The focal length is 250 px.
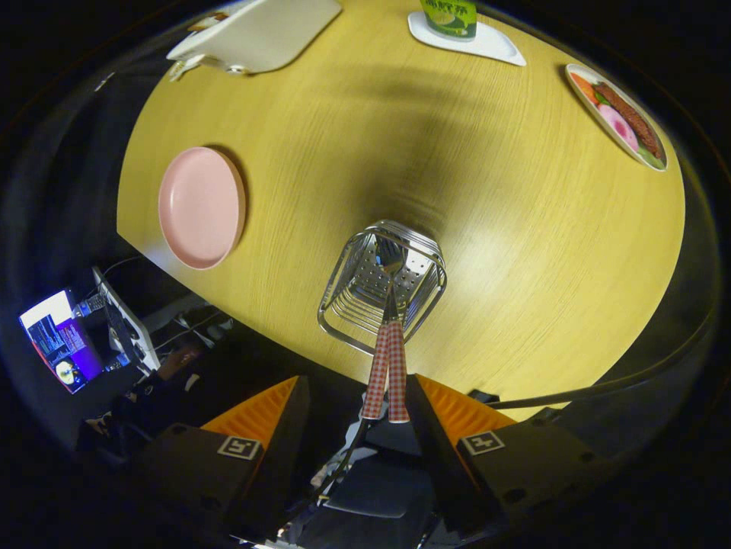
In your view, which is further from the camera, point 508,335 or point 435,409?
point 508,335

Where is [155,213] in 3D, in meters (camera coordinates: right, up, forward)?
(-0.413, 0.147, 0.350)

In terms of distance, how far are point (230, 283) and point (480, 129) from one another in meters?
0.41

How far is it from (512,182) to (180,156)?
439mm

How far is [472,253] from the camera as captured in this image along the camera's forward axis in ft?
0.80

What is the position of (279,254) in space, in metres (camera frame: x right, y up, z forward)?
(-0.110, 0.031, 0.309)

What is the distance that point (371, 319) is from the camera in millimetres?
300

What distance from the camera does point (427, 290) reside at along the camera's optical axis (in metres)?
0.25

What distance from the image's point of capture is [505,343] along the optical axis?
26.3 cm

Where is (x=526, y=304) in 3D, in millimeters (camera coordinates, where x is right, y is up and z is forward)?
(184, -37, 240)

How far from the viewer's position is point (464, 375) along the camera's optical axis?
29.4 centimetres

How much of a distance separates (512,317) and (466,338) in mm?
64

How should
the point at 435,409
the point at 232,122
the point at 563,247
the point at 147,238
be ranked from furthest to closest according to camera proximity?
the point at 147,238 > the point at 232,122 > the point at 563,247 > the point at 435,409

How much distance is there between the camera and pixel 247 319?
372 millimetres

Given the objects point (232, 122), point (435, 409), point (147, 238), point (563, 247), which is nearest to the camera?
point (435, 409)

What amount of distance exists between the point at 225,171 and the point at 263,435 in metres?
0.34

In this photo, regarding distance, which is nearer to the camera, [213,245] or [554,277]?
[554,277]

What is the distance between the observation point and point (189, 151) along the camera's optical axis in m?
0.25

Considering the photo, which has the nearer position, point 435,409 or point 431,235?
point 435,409

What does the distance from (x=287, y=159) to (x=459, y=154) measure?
19.3 centimetres

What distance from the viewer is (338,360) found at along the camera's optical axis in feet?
1.13

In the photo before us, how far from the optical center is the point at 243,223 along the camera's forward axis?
30.0 centimetres

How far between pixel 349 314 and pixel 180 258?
300mm
